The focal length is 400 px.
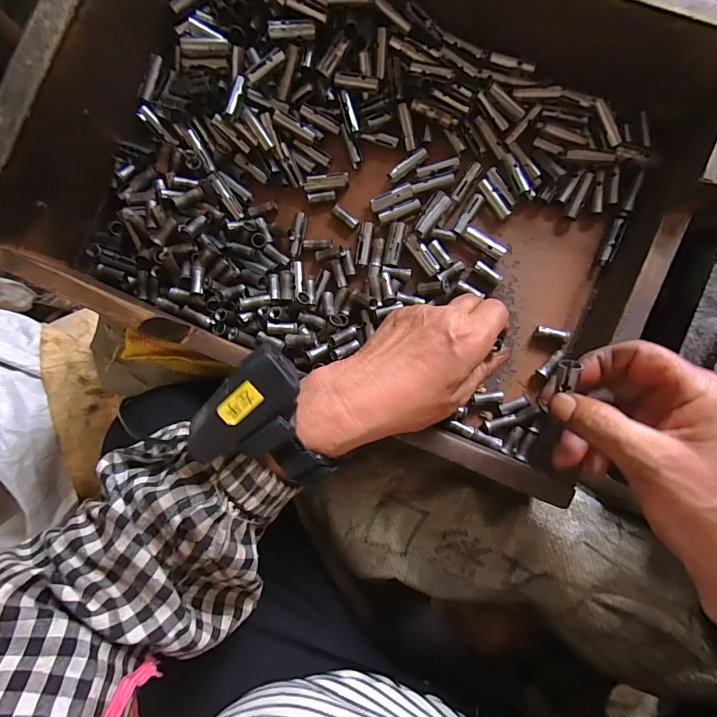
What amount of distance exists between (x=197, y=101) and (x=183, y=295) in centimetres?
16.7

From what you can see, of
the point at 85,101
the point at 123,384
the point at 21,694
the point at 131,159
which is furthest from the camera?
the point at 123,384

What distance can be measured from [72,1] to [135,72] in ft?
0.206

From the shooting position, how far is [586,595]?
0.305 m

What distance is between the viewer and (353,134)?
337 mm

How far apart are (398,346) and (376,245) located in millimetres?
124

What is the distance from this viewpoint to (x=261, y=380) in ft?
0.691

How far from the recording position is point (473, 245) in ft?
1.114

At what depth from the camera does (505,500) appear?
13.00 inches

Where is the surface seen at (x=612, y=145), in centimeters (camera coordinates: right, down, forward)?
(20.1, -16.9, 31.5)

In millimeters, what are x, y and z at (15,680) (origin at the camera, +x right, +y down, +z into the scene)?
(-158, 148, 183)

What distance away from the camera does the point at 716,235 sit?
300mm

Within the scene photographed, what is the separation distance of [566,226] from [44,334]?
0.669 metres

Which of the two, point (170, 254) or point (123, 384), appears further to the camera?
point (123, 384)

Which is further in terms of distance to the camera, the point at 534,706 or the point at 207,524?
the point at 534,706

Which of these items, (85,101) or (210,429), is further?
(85,101)

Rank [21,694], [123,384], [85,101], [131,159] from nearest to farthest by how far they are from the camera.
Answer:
[21,694], [85,101], [131,159], [123,384]

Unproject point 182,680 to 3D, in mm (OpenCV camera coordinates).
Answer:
(-140, 255, 315)

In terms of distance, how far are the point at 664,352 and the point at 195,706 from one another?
0.399 meters

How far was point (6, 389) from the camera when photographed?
499mm

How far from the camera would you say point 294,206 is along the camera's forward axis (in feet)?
1.156

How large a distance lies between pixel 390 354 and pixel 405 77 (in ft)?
0.813

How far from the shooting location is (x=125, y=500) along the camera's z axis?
24.0 cm
